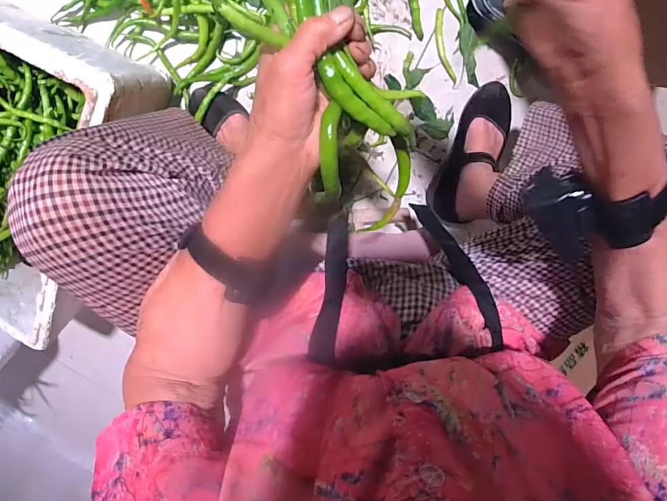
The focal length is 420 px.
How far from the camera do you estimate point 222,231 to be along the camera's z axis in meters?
0.287

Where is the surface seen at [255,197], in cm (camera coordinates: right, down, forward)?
(-5.3, -3.6, 28.1)

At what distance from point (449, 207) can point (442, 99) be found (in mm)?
174

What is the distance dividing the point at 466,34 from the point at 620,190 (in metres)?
0.499

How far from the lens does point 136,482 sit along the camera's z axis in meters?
0.215

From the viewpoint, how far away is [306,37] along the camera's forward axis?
23.7cm

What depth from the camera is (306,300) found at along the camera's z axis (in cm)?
41.2

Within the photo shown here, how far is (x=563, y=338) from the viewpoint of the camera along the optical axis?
1.359ft

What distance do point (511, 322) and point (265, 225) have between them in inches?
10.84

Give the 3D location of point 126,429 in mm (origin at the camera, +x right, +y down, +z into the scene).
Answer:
(-139, 135, 254)

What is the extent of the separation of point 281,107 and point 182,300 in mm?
155

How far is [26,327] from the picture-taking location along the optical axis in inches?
20.41

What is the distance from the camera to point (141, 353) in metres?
0.302

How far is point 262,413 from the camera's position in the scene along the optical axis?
0.916ft

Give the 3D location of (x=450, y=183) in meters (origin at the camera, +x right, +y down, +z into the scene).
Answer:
(0.187, -0.100, 0.646)

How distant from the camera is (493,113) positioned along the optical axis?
62.6 centimetres

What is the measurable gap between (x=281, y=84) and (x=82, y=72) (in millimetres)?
278
